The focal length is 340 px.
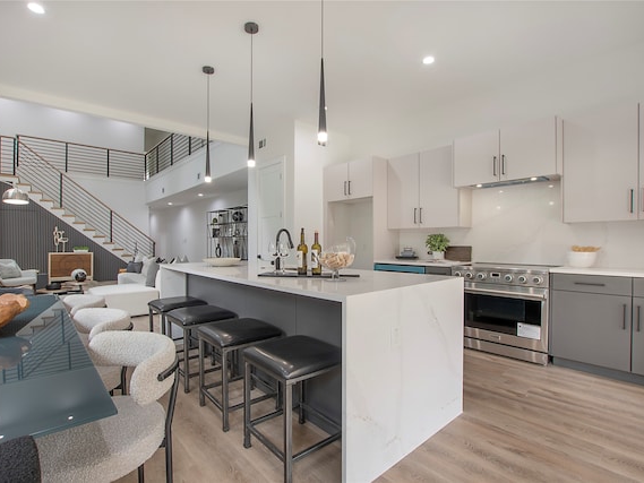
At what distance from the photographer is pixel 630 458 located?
72.4 inches

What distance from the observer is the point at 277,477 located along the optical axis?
5.41 ft

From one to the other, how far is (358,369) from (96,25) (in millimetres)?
3319

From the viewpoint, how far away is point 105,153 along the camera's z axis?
10.5 m

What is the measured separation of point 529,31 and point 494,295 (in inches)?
94.0

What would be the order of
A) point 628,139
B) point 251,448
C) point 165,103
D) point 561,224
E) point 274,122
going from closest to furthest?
point 251,448 → point 628,139 → point 561,224 → point 165,103 → point 274,122

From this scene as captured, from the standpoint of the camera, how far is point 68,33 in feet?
9.14

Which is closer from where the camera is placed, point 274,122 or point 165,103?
point 165,103

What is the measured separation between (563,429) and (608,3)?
3.04 metres

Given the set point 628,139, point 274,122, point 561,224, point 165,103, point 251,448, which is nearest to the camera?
point 251,448

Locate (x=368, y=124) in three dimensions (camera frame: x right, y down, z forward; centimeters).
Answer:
(69, -176, 511)

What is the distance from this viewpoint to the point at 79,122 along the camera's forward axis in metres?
10.2

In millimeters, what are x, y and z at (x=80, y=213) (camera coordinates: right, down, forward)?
(-7009, -823, 9529)

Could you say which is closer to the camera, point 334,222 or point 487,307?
point 487,307

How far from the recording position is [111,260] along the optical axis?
9.44 meters

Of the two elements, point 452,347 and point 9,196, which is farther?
point 9,196

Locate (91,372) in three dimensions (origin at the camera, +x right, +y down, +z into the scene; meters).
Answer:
(-0.69, 0.39, 0.98)

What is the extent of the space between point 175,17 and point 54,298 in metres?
2.34

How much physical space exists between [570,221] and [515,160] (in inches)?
30.4

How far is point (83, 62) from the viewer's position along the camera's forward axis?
323cm

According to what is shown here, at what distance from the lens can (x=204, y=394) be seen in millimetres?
2385

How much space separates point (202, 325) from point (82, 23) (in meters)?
2.63

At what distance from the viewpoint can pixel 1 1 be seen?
242 cm
